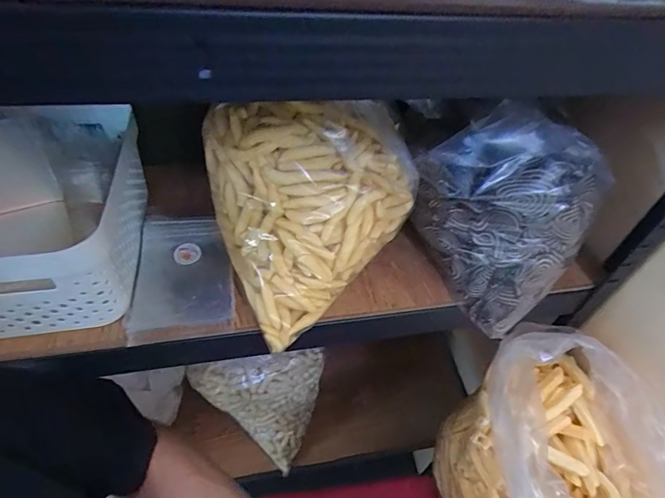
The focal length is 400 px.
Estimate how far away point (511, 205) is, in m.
0.39
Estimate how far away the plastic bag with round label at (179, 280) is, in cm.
44.5
